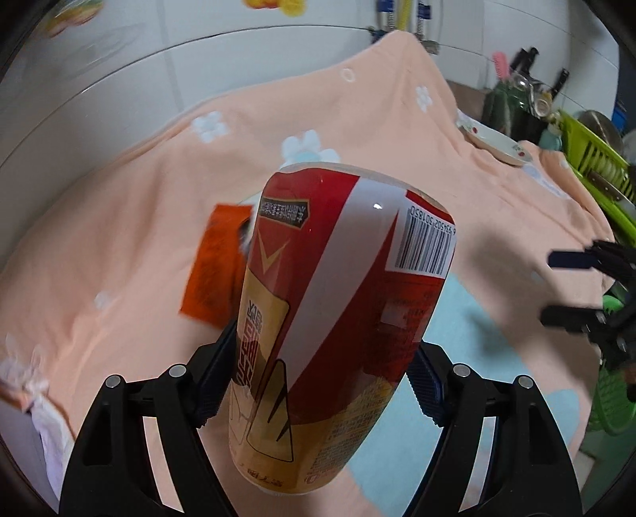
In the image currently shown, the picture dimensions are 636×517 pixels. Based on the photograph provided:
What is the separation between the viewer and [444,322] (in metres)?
0.191

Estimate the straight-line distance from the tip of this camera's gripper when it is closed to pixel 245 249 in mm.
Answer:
88

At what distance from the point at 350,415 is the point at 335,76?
0.397 m

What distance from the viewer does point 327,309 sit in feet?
0.204

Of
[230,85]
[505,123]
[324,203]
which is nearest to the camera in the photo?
[324,203]

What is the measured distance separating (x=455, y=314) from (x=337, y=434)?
0.557ft

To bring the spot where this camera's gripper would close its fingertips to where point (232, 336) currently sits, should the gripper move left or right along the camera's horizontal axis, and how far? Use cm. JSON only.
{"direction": "left", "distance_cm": 3.6}

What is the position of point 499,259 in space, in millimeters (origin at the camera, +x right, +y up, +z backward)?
(207, -3, -228)

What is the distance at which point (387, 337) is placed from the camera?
67mm

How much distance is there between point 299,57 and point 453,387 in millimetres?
380

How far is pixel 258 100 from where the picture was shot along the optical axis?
0.778ft

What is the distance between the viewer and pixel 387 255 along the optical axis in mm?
60

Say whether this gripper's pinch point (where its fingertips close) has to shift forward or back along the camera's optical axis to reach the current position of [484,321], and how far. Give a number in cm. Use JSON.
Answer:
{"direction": "forward", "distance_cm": 5.5}

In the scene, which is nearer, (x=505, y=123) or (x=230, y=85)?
(x=230, y=85)

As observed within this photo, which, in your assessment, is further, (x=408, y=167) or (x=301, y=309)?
(x=408, y=167)

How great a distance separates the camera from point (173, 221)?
0.715 ft

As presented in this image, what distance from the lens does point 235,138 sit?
23.1 centimetres

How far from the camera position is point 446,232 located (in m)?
0.068

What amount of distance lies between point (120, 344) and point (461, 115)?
2.431 ft

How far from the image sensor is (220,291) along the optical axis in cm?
19.5

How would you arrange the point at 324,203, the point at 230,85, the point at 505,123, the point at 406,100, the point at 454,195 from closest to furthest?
the point at 324,203 → the point at 230,85 → the point at 454,195 → the point at 406,100 → the point at 505,123

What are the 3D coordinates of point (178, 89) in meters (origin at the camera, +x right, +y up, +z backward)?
(-0.146, 0.174, -0.179)

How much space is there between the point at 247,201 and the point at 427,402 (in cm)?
26.1

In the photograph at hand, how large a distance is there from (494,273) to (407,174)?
0.614 ft

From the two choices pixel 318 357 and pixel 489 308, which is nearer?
pixel 318 357

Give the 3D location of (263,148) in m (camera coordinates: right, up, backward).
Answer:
(-0.066, 0.126, -0.263)

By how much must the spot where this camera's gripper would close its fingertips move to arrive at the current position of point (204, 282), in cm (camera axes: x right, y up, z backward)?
(-10.1, 1.2, -7.0)
